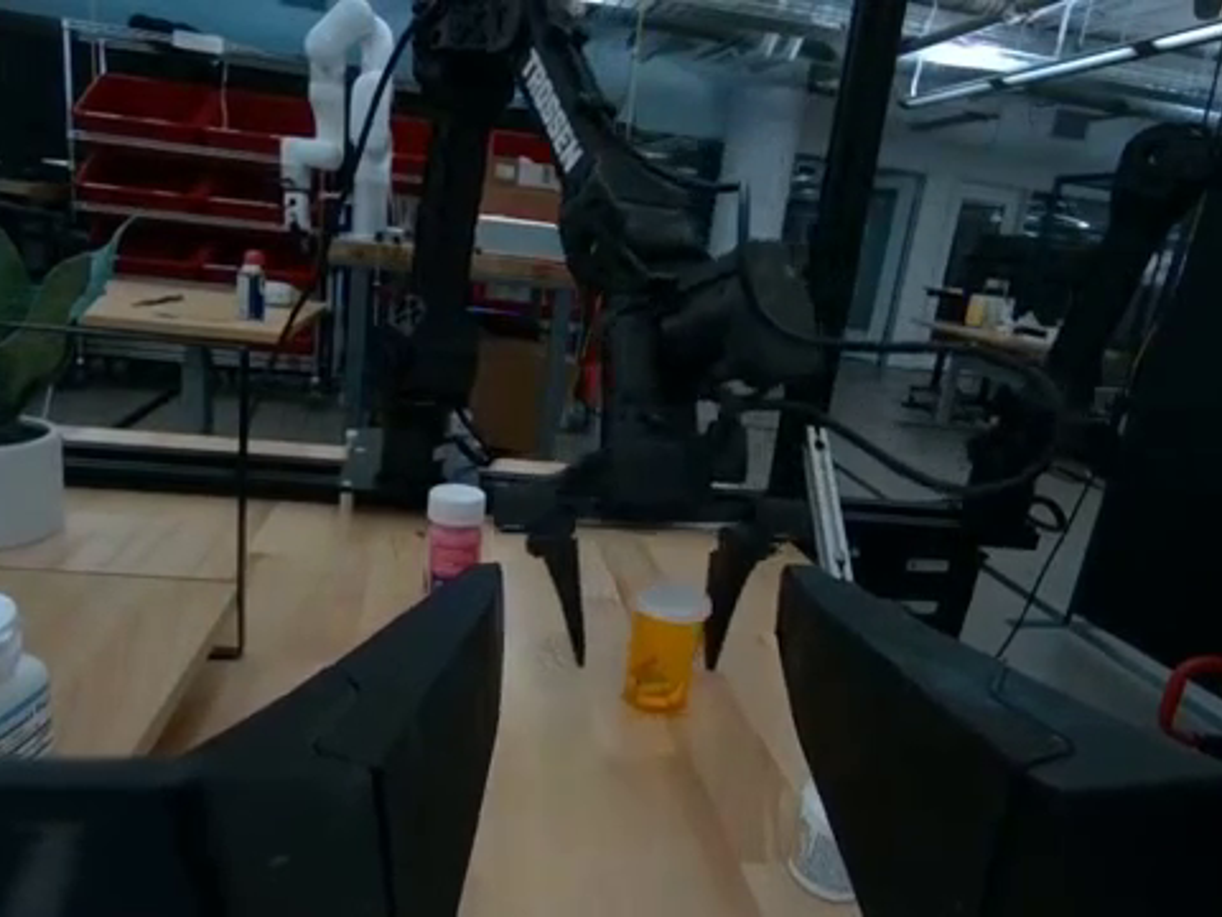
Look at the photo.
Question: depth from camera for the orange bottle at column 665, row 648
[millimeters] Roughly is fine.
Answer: 470

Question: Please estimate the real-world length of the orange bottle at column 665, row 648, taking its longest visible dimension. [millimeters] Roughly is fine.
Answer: 77

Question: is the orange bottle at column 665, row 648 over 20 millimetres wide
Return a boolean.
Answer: True

